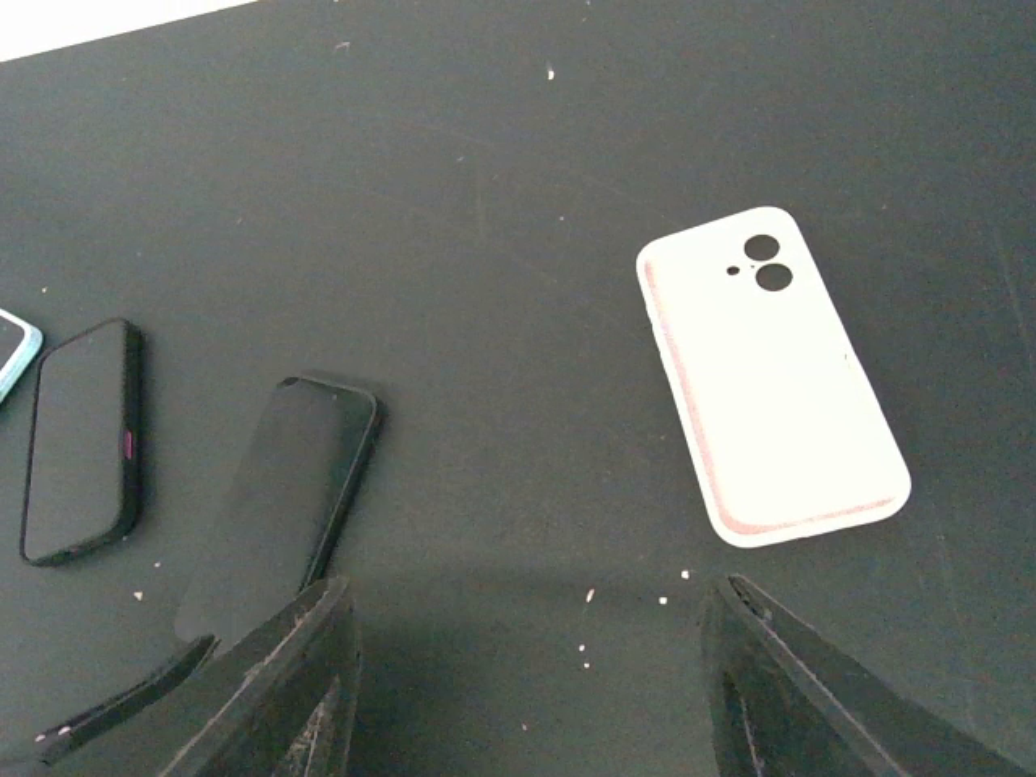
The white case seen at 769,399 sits 27.5cm from the camera.
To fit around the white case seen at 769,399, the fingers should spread 7.7cm.
